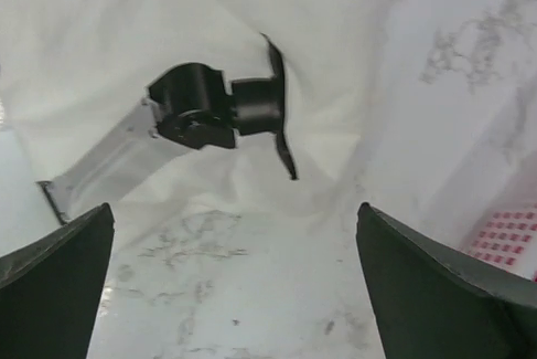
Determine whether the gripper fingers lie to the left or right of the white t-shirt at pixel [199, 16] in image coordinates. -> right
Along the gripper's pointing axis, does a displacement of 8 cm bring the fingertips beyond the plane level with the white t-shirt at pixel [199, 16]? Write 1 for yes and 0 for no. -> 0
